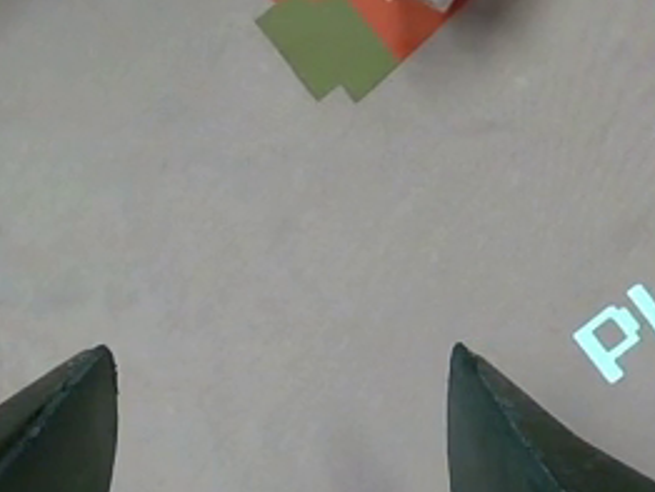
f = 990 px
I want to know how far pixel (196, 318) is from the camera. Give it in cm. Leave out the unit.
25.2
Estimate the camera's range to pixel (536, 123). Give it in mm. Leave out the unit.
210
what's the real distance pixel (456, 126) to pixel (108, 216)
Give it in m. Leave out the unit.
0.101
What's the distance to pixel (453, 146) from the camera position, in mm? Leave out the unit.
219
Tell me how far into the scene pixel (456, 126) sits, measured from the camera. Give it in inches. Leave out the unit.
8.6
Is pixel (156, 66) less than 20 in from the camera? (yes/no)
Yes
